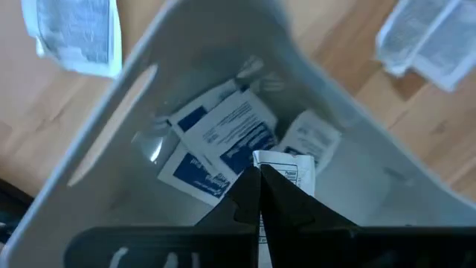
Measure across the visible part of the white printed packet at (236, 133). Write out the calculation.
Actual size ≈ 5.0 cm
Opposite edges: (207, 158), (266, 108)
Apparent size = sqrt((266 - 207)^2 + (158 - 108)^2) = 77 px
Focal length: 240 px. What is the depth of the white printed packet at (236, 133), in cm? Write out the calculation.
Depth = focal length * actual size / apparent size = 240 * 5.0 / 77 = 15.6 cm
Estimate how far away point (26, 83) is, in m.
0.140
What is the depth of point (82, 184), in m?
0.157
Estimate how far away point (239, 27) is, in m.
0.142
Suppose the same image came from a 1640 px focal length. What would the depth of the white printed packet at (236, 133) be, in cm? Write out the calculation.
Depth = focal length * actual size / apparent size = 1640 * 5.0 / 77 = 106.5 cm
